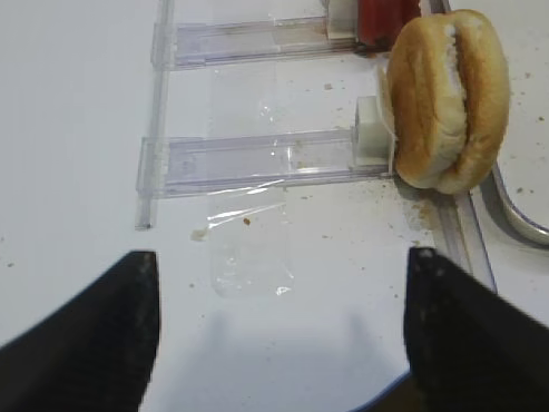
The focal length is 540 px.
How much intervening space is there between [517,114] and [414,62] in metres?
0.105

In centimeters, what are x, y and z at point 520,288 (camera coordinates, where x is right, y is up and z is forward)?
(12.5, -4.2, 28.3)

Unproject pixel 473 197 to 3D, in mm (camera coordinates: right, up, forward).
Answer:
(113, 5, 309)

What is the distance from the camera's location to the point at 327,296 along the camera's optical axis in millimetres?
288

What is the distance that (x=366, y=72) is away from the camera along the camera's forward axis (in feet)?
1.178

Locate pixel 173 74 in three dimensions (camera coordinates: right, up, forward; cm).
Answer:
(-7.0, 9.1, 37.0)

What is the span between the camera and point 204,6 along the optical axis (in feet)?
1.311

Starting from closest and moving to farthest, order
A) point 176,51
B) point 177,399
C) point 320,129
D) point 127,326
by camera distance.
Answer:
point 127,326
point 177,399
point 320,129
point 176,51

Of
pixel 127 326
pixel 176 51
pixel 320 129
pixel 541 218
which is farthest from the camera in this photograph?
pixel 176 51

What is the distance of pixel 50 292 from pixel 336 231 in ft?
0.518

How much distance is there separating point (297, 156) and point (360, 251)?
0.071 meters

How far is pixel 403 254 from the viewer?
11.65 inches

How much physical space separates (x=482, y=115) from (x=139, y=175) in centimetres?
19.8

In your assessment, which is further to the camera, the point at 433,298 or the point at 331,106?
the point at 331,106

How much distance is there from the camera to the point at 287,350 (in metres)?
0.277

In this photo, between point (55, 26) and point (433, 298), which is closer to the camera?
point (433, 298)

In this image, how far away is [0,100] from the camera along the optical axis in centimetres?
36.9

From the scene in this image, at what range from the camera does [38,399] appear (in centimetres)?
6.6

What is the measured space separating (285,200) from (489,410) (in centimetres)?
23.9

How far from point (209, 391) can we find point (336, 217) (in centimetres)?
11.2

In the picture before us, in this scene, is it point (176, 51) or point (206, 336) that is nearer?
point (206, 336)

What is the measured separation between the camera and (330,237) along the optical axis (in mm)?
304

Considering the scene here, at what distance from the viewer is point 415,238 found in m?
0.300
